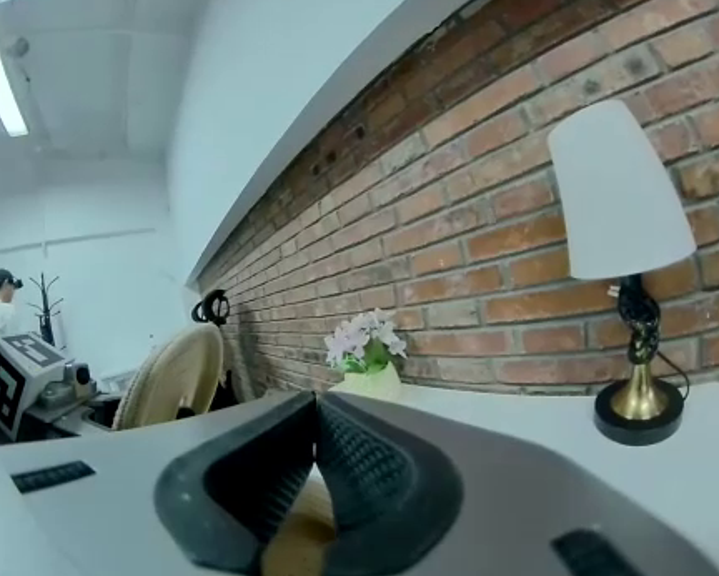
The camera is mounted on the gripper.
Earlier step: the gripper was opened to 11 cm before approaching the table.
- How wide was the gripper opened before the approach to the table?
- 11 cm
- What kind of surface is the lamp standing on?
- It is standing on a plain white surface.
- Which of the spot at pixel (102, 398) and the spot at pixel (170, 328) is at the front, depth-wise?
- The spot at pixel (102, 398)
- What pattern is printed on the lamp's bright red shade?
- The shade is plain white, not red.
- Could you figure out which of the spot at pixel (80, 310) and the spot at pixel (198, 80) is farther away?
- The spot at pixel (80, 310)
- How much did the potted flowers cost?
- Can't tell from the photo.
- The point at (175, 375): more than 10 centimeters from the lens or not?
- Yes
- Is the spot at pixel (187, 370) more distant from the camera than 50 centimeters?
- No
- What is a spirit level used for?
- It is used to check whether a surface is perfectly horizontal or vertical.
